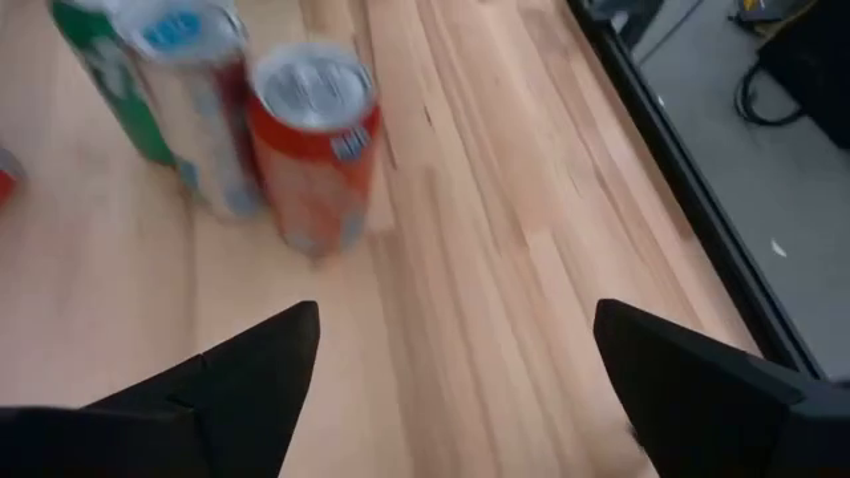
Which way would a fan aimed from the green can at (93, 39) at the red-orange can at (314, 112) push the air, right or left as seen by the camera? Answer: right
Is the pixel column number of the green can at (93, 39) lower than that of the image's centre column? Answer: yes
